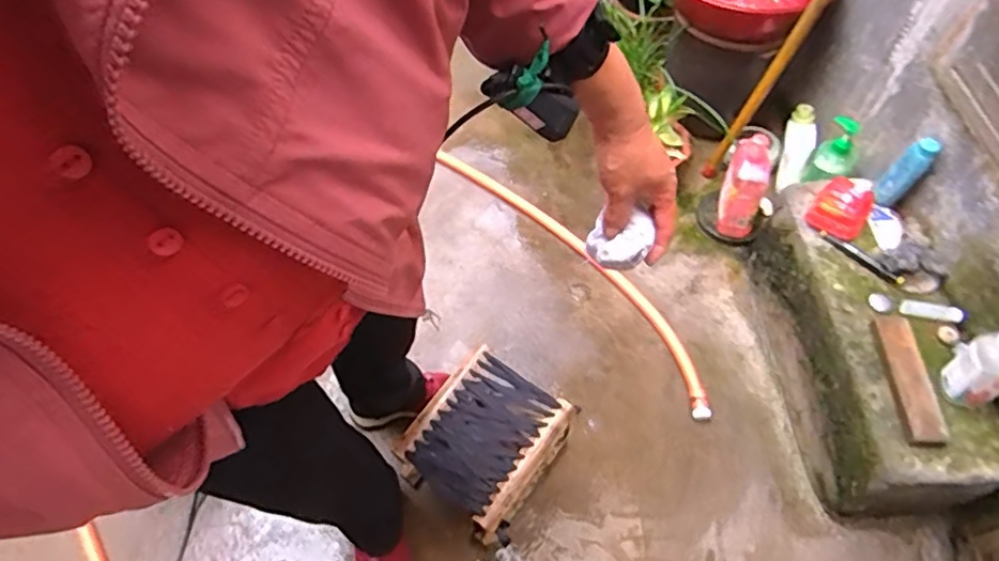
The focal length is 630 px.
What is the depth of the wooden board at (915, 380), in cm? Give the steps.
Edge pixels: (889, 315), (931, 446)
True size: about 23.5 cm
Size in the image = sqrt((931 - 889)^2 + (446 - 315)^2) = 138 px
Depth = focal length * true size / size in the image = 630 * 23.5 / 138 = 107.3 cm
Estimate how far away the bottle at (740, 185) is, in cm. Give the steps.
Edge pixels: (760, 132), (729, 238)
True size: about 26.6 cm
Size in the image = sqrt((760 - 729)^2 + (238 - 132)^2) = 110 px
Depth = focal length * true size / size in the image = 630 * 26.6 / 110 = 152.3 cm
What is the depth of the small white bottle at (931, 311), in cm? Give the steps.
Edge pixels: (898, 306), (965, 318)
True size: about 12.3 cm
Size in the image = sqrt((965 - 898)^2 + (318 - 306)^2) = 68 px
Depth = focal length * true size / size in the image = 630 * 12.3 / 68 = 114.0 cm
